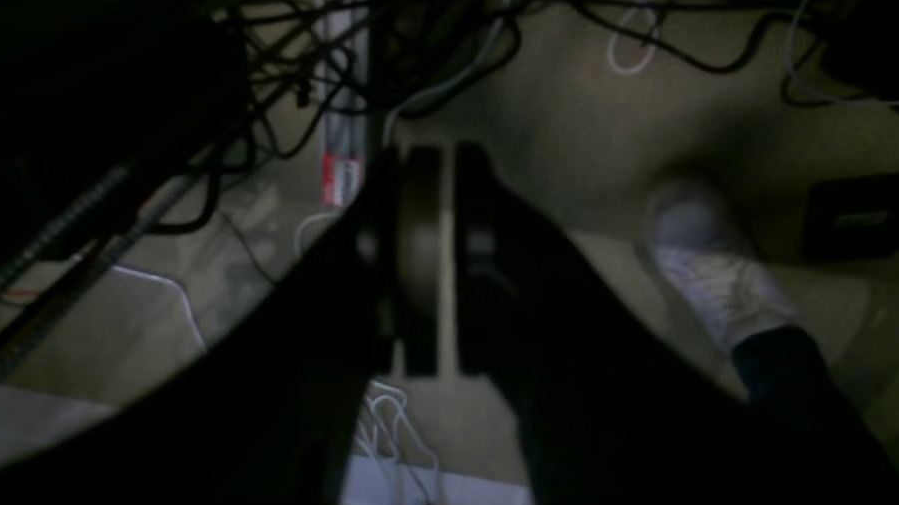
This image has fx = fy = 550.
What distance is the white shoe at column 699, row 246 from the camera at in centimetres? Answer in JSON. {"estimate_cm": 65.8}
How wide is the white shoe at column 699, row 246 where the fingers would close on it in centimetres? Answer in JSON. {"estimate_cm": 10.2}
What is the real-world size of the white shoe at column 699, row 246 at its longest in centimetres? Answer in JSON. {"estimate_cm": 20.6}
